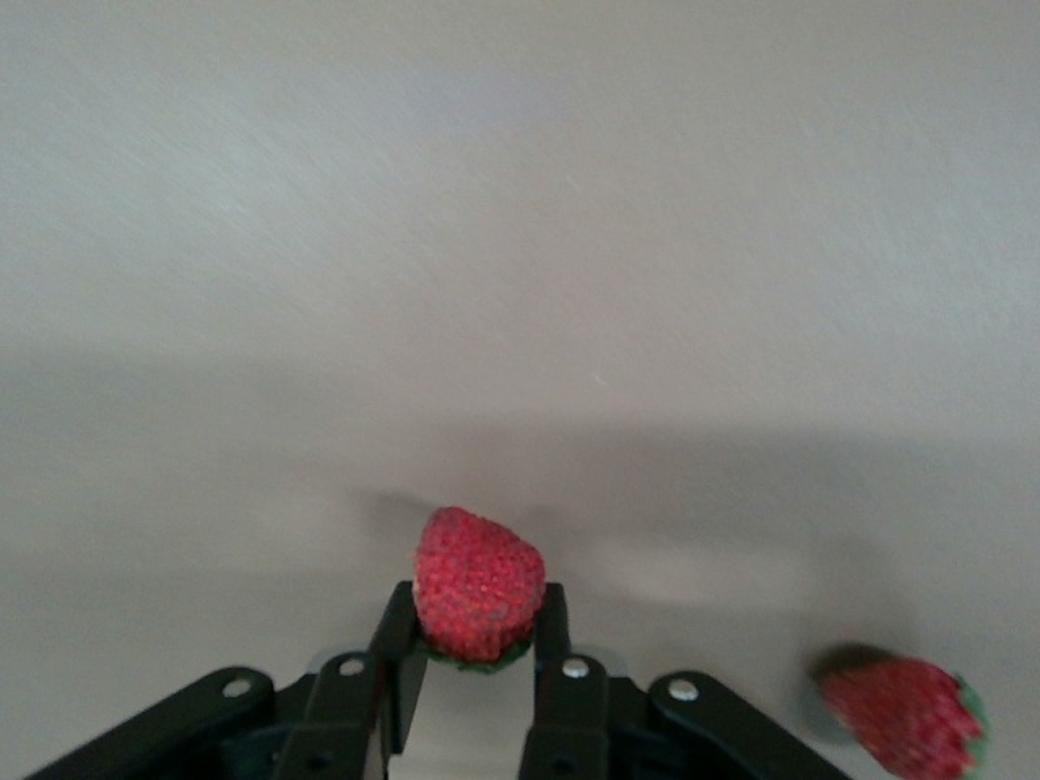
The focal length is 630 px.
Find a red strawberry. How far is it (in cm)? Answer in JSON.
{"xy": [478, 585], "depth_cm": 14.1}
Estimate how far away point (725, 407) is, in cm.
16.7
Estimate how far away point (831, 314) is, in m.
0.164
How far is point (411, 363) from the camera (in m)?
0.166
